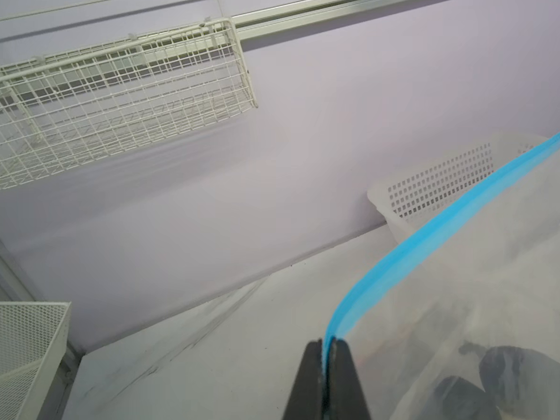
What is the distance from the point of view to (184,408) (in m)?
0.461

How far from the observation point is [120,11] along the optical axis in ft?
1.360

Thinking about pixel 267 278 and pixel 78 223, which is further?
pixel 267 278

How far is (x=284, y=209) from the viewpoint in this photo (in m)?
0.595

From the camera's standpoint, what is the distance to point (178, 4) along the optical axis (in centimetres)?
41.9

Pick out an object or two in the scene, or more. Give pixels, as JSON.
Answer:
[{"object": "zipper", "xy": [448, 225]}]

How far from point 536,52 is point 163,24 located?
26.86 inches

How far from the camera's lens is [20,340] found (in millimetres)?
387

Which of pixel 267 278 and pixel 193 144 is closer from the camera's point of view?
pixel 193 144

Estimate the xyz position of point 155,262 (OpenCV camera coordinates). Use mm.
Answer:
(-204, 79, 592)

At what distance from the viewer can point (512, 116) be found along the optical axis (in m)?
0.603

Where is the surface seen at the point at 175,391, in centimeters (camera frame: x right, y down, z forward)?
(-13.5, 22.7, 48.4)

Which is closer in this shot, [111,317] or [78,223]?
[78,223]

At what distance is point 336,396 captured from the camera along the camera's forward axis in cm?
7.5

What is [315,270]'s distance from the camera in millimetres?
584

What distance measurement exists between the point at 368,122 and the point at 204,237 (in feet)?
1.132

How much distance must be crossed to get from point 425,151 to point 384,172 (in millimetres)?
96

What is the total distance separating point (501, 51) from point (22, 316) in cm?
79.8
